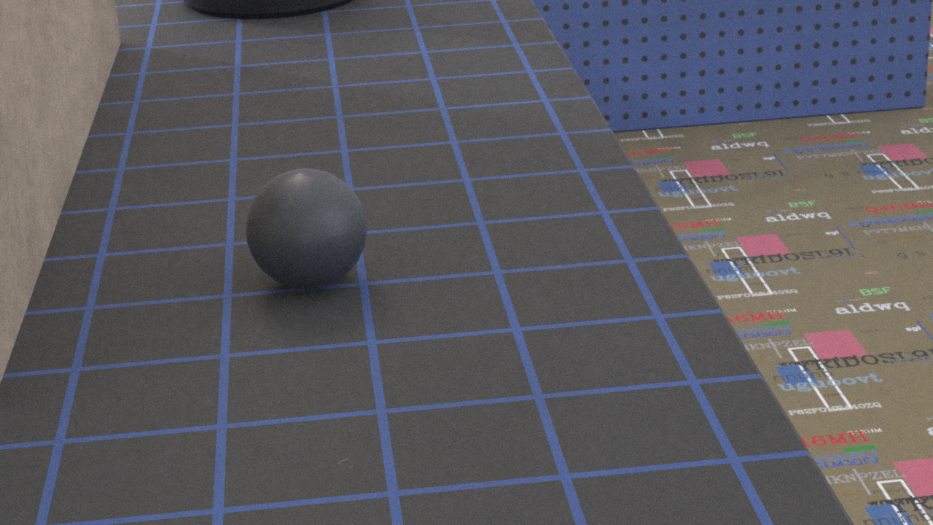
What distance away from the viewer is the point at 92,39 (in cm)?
74.6

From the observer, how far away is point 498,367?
0.493 m

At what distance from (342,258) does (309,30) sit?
0.340 metres

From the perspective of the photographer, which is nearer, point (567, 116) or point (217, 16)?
point (567, 116)

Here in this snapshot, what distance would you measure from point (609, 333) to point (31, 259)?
200mm

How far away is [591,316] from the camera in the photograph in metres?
0.522

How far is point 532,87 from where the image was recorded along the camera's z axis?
2.442 feet

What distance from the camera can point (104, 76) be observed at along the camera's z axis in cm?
77.7

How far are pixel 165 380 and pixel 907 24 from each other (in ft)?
7.410

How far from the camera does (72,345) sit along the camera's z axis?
0.520 m

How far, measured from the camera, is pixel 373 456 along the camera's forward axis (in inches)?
17.64

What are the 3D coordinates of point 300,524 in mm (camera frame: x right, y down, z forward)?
(-42, 66, 418)

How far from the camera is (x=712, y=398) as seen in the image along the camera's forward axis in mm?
469

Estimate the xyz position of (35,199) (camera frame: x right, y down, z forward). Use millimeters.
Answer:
(-150, -22, 578)

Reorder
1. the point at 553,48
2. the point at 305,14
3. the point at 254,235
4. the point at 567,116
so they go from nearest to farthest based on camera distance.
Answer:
the point at 254,235
the point at 567,116
the point at 553,48
the point at 305,14

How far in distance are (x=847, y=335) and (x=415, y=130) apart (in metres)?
1.304

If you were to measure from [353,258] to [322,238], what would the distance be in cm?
1.6

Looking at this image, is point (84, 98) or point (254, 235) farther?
point (84, 98)

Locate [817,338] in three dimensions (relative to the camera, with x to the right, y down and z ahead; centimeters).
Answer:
(40.3, 8.8, 190.4)

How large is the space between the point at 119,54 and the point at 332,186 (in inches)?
12.86

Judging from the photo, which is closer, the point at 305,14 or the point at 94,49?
the point at 94,49

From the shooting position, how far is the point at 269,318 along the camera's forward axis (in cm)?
53.2

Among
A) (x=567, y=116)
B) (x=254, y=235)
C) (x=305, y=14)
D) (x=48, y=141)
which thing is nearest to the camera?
(x=254, y=235)
